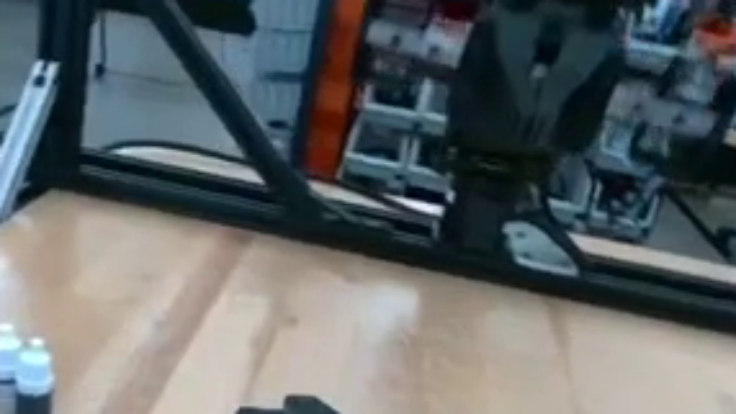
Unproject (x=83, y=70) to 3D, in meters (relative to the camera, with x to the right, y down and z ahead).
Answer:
(-0.237, -0.115, 0.678)

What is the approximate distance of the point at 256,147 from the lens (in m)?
0.68

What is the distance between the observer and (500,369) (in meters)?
0.56

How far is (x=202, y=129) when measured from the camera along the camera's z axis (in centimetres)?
365.8

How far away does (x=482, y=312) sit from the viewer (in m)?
0.64

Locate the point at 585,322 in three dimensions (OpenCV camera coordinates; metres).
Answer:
(0.157, 0.088, 0.659)

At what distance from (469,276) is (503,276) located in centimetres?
2.6

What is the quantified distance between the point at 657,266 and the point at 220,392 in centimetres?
45.4

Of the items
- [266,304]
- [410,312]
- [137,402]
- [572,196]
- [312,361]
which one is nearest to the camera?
[137,402]

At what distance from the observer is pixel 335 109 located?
102.64 inches

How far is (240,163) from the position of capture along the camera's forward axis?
82.8cm

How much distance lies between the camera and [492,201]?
69.8 centimetres

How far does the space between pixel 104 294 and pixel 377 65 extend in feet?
6.23

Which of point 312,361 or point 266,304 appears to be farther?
point 266,304

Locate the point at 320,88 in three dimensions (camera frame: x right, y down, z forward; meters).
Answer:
(-0.158, -0.363, 2.655)

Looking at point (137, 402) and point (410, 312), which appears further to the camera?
point (410, 312)

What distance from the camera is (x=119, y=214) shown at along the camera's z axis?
672 millimetres

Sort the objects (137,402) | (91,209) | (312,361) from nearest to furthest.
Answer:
(137,402) → (312,361) → (91,209)

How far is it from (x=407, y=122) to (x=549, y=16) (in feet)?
6.06

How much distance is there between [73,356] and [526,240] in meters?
0.41

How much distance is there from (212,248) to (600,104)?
12.44 inches

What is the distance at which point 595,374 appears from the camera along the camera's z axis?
580mm
